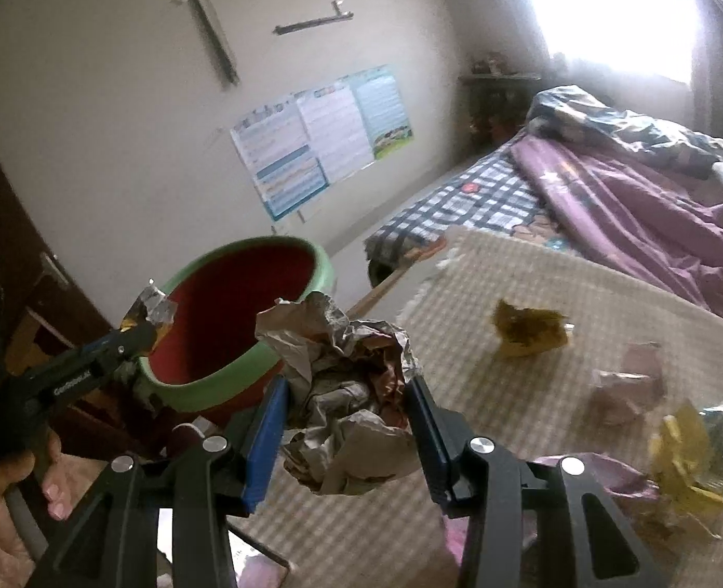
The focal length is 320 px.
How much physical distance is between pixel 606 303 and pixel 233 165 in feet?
5.005

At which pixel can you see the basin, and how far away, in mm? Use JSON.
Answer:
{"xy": [242, 371], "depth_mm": 231}

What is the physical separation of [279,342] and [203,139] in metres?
1.467

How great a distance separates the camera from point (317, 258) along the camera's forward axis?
1.041 ft

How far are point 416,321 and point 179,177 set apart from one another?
1365mm

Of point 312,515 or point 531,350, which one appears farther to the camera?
point 531,350

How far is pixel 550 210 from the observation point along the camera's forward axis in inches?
36.19

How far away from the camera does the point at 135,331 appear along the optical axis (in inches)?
7.31

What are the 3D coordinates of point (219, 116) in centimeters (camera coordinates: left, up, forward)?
(64.1, 82.9, 120.7)

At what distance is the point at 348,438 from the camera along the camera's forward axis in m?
0.098

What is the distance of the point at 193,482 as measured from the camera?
5.5cm

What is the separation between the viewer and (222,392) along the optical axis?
23.1 cm

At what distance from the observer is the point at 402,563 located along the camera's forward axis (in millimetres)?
148

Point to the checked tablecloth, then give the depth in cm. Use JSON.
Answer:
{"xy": [528, 413], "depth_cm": 20.2}

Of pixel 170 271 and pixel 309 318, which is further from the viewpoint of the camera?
pixel 170 271

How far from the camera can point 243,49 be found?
43.99 inches

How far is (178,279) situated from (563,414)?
44.9cm

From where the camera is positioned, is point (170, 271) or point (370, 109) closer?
point (170, 271)

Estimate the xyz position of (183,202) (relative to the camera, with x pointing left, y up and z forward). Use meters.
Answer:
(0.807, 0.426, 1.252)
